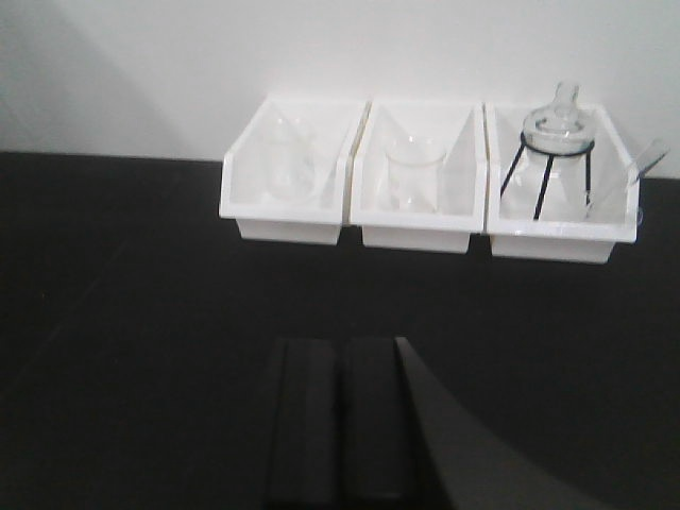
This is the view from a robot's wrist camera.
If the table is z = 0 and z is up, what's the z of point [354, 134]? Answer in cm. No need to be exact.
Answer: 11
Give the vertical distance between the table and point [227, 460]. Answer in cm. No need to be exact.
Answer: 34
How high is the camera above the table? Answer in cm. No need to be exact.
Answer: 42
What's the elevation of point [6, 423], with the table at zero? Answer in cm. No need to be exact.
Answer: 0
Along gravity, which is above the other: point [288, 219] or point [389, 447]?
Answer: point [389, 447]
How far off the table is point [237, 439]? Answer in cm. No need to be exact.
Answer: 34
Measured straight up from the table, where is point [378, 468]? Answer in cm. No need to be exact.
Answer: 34
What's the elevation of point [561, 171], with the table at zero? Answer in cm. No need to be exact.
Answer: 10
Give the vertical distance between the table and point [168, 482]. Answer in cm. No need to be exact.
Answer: 0
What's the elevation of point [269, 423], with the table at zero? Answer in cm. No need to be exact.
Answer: 34
